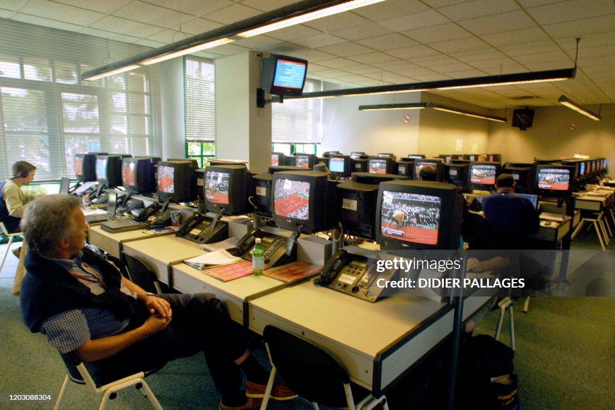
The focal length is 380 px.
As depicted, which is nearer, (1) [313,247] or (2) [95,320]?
(2) [95,320]

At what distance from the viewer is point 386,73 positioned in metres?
7.75

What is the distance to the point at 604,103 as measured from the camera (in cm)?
1202

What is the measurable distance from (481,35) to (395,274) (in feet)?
14.1

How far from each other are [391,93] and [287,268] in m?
8.94

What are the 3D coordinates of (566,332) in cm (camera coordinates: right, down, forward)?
(221, 109, 323)

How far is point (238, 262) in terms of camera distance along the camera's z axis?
8.37 feet

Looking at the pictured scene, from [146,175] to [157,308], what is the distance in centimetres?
241

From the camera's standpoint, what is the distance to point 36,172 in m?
5.69

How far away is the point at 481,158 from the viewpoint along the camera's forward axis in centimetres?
847

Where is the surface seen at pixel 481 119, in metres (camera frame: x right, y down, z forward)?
(6.47, -3.16, 14.05)

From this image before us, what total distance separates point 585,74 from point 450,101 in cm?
428

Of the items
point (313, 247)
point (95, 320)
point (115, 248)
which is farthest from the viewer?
point (115, 248)

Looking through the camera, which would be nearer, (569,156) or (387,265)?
(387,265)

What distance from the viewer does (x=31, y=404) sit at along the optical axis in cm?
224

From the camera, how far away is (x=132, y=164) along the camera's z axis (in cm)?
405

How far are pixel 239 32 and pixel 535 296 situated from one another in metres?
4.03

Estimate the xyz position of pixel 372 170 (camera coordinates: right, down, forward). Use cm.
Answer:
(122, -65, 716)

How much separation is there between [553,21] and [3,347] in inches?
244

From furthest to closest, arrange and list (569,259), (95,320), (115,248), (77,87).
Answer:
(77,87)
(569,259)
(115,248)
(95,320)

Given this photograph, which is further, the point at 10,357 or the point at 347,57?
the point at 347,57

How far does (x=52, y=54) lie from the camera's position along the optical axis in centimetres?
566

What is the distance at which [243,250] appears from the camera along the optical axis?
8.83 feet
